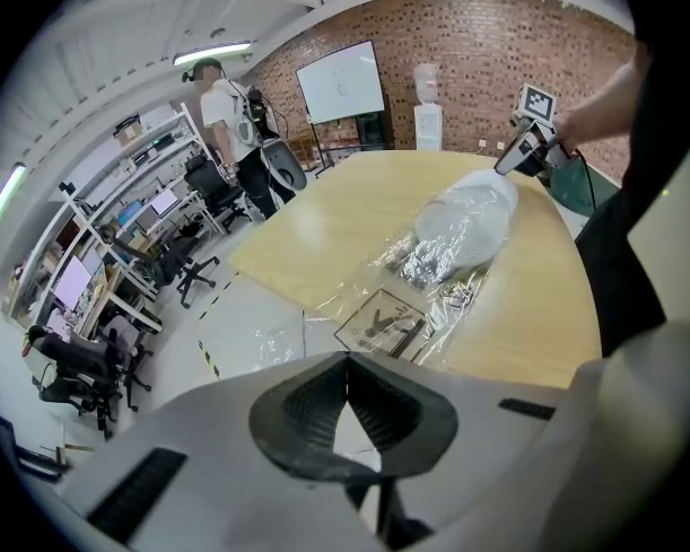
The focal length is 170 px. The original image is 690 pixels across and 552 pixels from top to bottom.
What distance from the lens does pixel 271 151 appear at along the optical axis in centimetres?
108.9

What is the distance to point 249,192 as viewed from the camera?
1.227 meters

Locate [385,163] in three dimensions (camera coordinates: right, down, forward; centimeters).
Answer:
(12.1, -33.4, 44.0)

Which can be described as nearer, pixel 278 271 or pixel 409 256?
pixel 409 256

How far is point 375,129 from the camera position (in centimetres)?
183.7

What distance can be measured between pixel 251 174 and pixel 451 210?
1.425 meters

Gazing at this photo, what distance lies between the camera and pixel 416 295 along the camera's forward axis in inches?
6.98

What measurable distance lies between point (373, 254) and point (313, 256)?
90 millimetres

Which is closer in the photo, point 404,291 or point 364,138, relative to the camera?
point 404,291

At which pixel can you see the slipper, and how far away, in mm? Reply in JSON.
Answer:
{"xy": [468, 219], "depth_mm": 196}

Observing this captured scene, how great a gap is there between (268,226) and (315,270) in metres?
0.204

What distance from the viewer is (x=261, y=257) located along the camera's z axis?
0.285 metres

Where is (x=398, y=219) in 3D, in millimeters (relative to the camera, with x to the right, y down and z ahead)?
(87, -92, 263)

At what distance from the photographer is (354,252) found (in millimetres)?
239

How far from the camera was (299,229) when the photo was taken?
31.1cm

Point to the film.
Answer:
[389, 322]

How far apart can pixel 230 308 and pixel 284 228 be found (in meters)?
1.280

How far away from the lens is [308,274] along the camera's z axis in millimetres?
233

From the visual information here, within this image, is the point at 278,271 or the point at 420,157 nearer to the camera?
the point at 278,271
